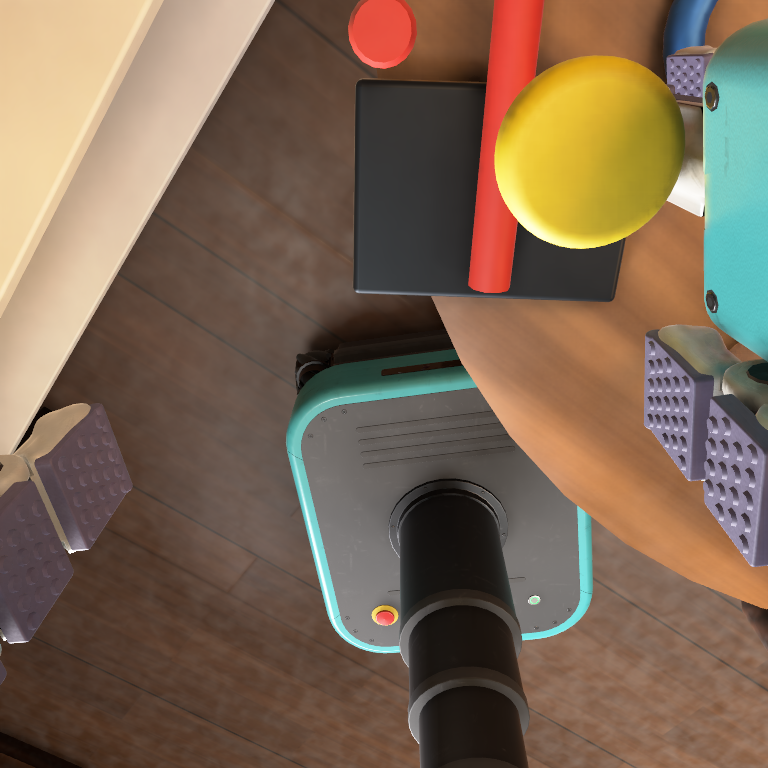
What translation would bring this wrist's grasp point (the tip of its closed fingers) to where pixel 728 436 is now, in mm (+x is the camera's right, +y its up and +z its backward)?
(57, -2, 42)

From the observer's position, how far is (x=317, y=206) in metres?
1.136

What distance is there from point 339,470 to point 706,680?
1.130 m

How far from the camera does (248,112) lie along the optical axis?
1.074 meters

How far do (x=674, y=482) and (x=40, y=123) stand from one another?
1.662ft

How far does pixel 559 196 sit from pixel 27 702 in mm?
1974

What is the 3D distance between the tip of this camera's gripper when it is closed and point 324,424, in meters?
0.901

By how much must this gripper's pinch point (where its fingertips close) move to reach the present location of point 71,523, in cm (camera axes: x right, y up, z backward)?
(-5.9, -2.2, 1.5)

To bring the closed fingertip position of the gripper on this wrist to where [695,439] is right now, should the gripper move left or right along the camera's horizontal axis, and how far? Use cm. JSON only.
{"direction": "right", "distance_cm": 5.9}

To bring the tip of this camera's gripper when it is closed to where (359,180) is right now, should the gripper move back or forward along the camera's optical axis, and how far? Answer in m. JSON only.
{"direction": "forward", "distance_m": 0.138}

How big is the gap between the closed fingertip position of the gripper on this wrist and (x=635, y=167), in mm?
72

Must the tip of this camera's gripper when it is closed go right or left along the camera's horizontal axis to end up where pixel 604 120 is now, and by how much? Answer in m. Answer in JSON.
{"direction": "right", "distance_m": 0.043}

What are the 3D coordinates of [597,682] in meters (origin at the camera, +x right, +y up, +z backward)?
(0.506, -0.708, -1.611)

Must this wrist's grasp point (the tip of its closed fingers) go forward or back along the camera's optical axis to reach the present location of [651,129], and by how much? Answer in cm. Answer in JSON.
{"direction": "back", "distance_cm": 2.2}

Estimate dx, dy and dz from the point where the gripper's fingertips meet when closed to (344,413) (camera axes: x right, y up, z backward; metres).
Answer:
(-0.058, -0.039, -0.885)

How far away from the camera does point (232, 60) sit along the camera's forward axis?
33.58 inches

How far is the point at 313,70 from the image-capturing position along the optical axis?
104.6 cm

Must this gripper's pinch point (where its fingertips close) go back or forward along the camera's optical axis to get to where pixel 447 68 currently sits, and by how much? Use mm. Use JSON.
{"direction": "forward", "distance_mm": 135}

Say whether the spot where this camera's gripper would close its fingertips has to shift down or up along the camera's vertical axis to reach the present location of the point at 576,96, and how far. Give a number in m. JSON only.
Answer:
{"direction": "up", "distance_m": 0.059}

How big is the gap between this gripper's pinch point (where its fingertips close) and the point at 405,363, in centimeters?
91.9
